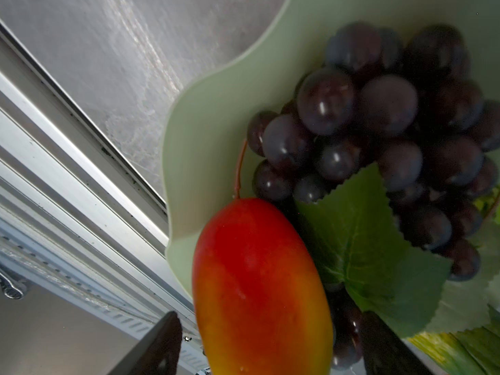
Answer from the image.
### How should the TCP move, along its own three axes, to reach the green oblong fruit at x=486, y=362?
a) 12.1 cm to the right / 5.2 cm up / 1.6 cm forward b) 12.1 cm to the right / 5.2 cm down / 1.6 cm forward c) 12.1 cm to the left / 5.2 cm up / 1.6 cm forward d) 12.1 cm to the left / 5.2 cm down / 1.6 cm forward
b

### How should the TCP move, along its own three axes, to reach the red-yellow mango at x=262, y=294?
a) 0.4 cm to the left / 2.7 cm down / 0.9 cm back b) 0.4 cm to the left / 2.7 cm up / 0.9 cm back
b

